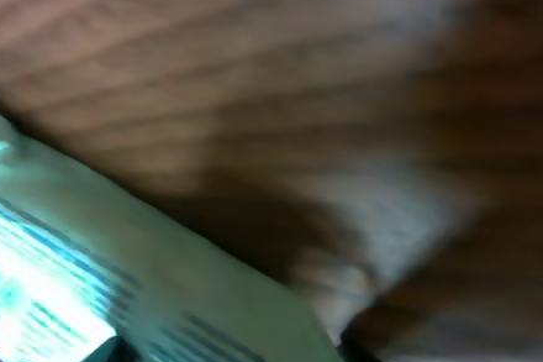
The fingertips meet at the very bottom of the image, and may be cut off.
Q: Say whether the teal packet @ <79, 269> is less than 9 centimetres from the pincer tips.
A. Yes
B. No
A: A
